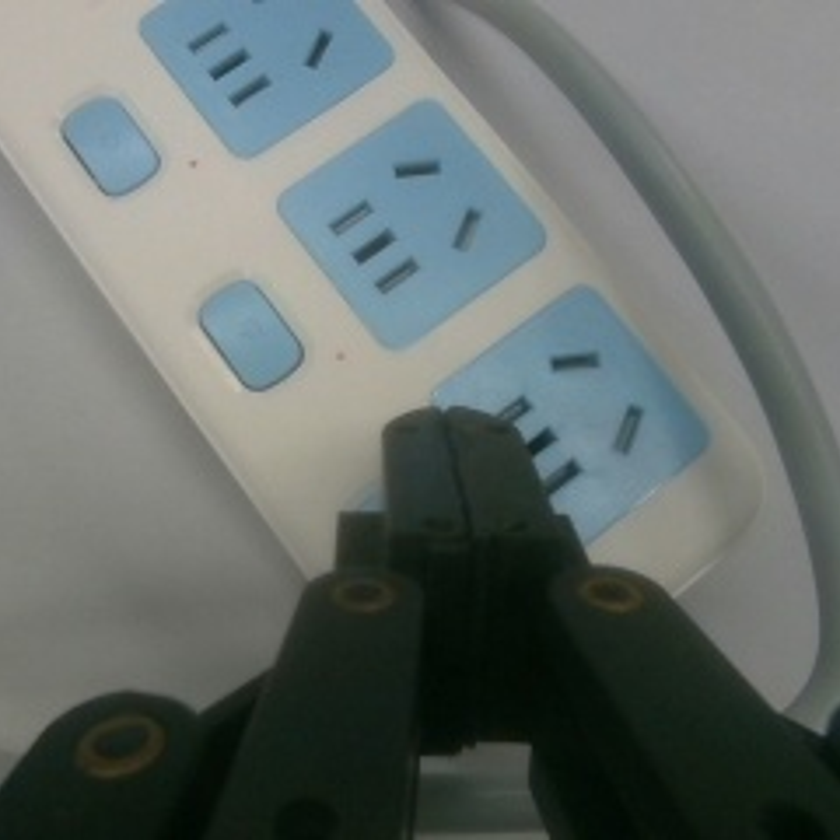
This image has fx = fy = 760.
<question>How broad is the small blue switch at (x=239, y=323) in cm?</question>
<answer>1.1 centimeters</answer>
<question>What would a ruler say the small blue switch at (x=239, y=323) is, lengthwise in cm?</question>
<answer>1.8 centimeters</answer>
